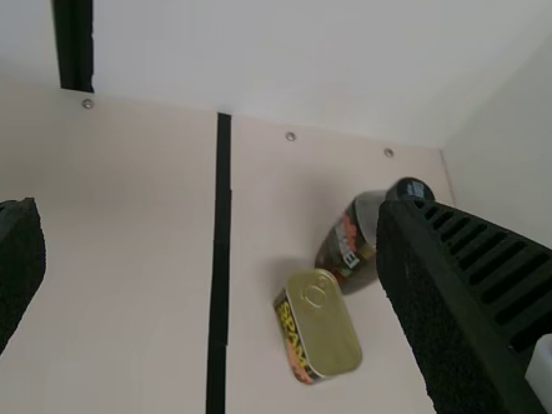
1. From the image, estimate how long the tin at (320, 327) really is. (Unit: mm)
100 mm.
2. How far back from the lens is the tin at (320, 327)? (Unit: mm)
458 mm.
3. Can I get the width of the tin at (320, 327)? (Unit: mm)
66 mm.
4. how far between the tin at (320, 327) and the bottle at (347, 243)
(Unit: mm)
82 mm.
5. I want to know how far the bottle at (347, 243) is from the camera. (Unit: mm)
460 mm.
